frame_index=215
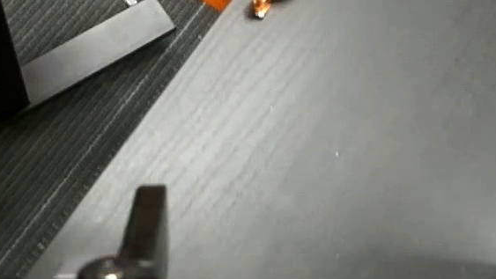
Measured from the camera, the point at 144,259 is 12.3 cm away.
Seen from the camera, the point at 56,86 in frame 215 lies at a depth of 98.9 cm.
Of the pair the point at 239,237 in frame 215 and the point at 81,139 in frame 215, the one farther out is the point at 81,139 in frame 215.
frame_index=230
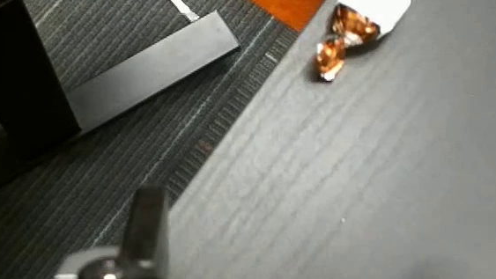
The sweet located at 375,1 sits 21.8 cm from the camera.
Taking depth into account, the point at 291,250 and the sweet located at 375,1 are 8.7 cm apart.
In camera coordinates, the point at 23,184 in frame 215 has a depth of 100.1 cm.
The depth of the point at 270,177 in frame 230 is 21.0 cm.
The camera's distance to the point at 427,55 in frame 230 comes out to 23.0 cm.
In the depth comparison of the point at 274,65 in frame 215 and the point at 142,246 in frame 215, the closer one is the point at 142,246 in frame 215.
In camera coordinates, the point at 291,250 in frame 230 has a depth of 20.4 cm.
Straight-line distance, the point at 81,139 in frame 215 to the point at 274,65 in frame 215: 77.3 cm.
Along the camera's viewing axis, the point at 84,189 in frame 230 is 94.5 cm out.
